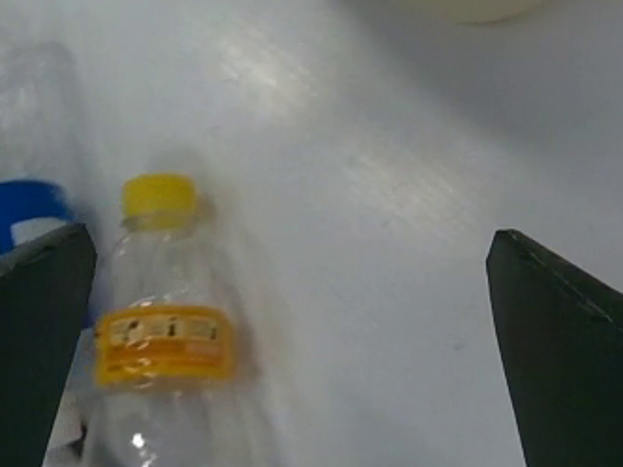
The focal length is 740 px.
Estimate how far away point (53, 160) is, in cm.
37.3
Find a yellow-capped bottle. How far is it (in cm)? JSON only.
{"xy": [167, 460], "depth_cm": 30.2}
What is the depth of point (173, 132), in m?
0.361
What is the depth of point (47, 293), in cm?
12.8
